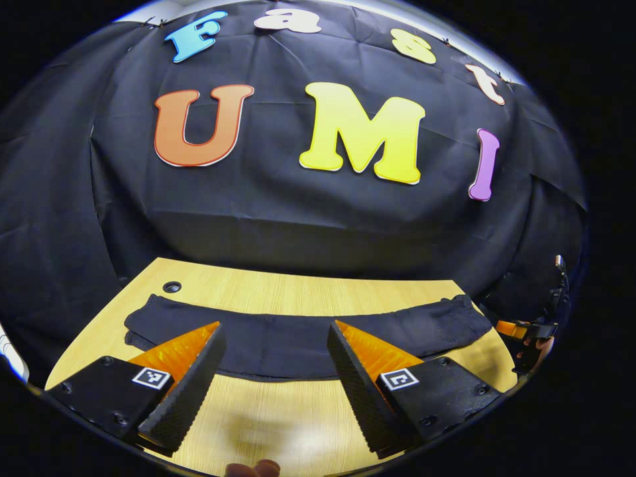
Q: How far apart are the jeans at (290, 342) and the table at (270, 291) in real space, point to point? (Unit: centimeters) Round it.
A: Somewhere around 21 centimeters.
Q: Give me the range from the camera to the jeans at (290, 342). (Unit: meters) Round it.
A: Roughly 0.37 meters.
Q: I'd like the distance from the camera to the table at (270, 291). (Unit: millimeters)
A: 547 millimeters or so.
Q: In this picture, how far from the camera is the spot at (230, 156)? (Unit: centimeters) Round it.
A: Roughly 51 centimeters from the viewpoint.
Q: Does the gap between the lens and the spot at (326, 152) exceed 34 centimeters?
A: yes
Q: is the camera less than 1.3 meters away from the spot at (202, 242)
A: yes
